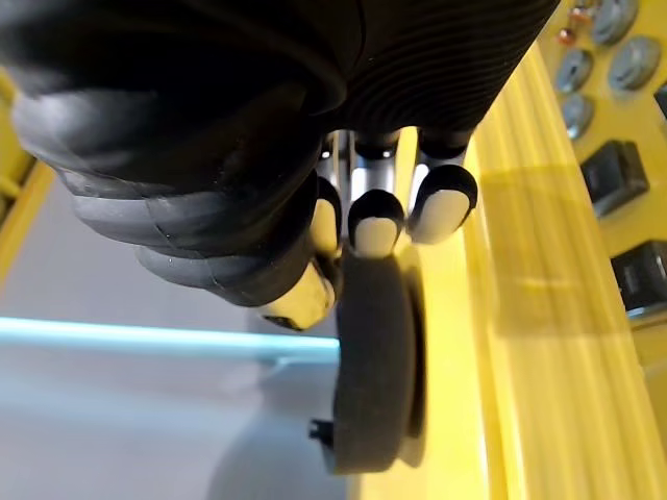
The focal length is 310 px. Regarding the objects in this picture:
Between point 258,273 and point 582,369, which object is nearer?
point 258,273

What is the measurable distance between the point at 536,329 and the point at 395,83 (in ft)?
0.38

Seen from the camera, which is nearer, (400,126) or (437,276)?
(400,126)

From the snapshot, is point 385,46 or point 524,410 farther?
point 524,410

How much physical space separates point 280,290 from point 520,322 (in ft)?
0.35

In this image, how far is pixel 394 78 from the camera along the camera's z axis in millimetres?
71

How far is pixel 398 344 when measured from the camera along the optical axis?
0.712ft

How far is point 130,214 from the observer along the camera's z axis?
5.8 centimetres

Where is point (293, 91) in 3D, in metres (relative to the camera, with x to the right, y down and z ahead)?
(-0.006, -0.030, 0.055)

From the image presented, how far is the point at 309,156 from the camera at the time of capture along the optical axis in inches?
2.61

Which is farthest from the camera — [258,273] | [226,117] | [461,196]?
[461,196]

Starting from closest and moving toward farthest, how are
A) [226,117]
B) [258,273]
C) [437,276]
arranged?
[226,117] → [258,273] → [437,276]

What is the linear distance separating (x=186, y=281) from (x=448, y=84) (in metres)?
0.08

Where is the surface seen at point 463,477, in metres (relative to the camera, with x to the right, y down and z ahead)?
(0.064, 0.099, 0.145)

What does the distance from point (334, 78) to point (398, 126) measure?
0.119 ft

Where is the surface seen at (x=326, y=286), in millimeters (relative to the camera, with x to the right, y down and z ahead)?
(1, 10, 128)

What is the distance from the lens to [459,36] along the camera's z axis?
0.06 m

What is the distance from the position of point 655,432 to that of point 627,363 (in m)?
0.03

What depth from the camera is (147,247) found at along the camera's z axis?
0.07m

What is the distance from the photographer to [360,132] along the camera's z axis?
3.59 inches

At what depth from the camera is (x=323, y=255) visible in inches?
5.06

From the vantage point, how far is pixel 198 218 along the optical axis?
0.190 feet

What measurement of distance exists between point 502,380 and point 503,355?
1.0cm
